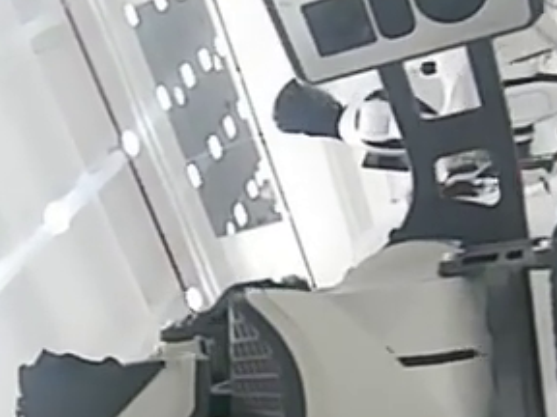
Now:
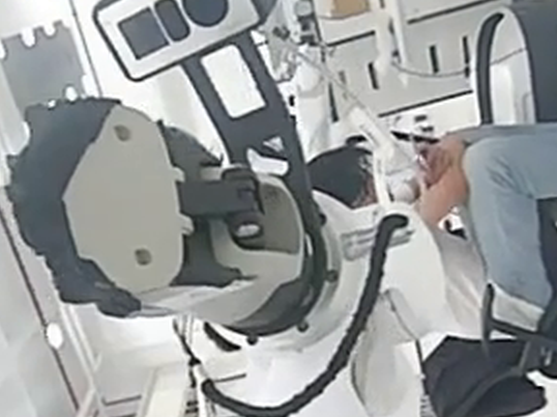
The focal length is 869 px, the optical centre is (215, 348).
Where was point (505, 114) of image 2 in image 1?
out of view
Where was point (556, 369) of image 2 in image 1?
out of view
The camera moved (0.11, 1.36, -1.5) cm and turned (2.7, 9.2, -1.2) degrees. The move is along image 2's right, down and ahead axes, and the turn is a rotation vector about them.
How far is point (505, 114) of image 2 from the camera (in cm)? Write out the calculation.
Match in image 1: out of view, so can't triangulate
Depth by eye ≈ 277.0 cm
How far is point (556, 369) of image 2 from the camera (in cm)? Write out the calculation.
Match in image 1: out of view, so can't triangulate
Depth by eye ≈ 244.1 cm
